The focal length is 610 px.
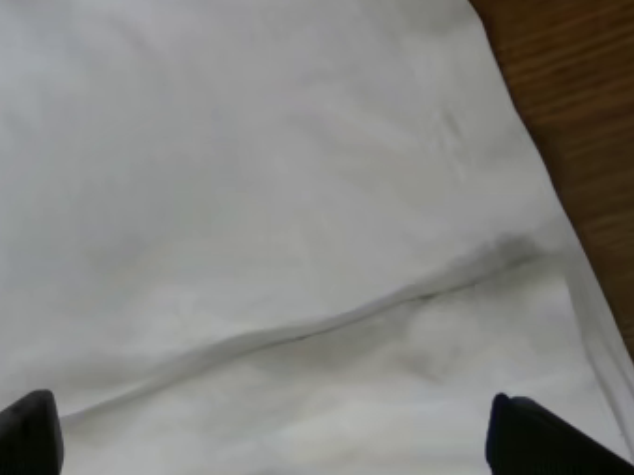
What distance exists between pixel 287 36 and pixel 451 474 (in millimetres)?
152

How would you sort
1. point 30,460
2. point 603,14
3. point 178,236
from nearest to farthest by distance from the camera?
point 30,460 < point 603,14 < point 178,236

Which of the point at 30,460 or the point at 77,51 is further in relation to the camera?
the point at 77,51

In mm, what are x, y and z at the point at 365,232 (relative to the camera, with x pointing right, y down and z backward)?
(16, -2, -200)

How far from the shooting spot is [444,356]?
19.8 centimetres

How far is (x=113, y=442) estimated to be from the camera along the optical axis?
0.716 feet

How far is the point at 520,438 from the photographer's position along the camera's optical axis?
8.8 cm

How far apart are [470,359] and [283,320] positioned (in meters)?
0.061

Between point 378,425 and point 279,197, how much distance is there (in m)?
0.082

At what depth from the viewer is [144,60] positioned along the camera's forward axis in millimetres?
208

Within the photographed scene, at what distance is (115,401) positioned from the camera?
21.7 centimetres

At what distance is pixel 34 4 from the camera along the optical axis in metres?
0.214

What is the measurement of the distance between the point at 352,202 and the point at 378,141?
2.2 cm

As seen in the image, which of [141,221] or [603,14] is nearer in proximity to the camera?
[603,14]

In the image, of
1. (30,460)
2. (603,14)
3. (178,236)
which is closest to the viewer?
(30,460)

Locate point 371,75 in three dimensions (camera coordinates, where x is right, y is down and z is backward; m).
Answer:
(0.018, -0.053, -0.196)

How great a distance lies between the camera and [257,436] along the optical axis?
0.210 m

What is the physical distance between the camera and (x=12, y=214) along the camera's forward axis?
0.220 m

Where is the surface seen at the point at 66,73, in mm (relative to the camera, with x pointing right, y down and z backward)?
(-91, -60, -213)

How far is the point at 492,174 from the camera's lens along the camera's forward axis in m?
0.192

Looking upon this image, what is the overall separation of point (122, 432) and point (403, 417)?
9.9 cm

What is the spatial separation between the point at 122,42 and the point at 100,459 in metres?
0.150
